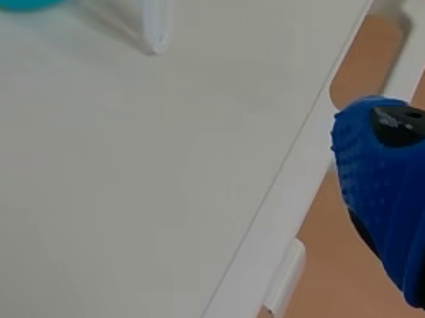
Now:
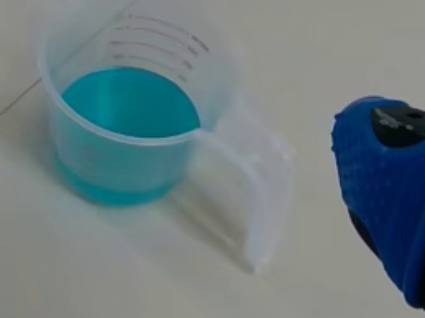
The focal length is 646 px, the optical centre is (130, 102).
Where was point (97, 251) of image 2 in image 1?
[11, 49]
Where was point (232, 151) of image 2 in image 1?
out of view
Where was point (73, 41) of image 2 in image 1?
out of view
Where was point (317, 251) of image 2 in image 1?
[210, 34]
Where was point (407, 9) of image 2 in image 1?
out of view
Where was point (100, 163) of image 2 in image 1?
out of view
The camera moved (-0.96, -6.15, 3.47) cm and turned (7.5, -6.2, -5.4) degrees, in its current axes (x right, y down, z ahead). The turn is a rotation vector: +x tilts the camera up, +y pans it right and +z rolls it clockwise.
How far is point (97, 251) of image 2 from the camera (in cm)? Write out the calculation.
Match in image 1: (11, 49)
Lens distortion: small
Corrected for the turn = (11, 49) rotated by (-7.5, 6.2, 5.4) degrees = (84, 126)
Shift in y = 126 - 251 = -125 px
Pixels from centre = 126 - 102 = 24 px
Depth = (focal length * move down - pixels from centre * move ahead) / shift = (646 * (-6.15) - 24 * 3.47) / (-125) = (-3972.9 - 83.28) / (-125) = -4056.18 / (-125) = 32.4 cm
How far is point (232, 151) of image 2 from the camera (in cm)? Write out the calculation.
Match in image 1: out of view, so can't triangulate
Estimated depth: about 27.8 cm
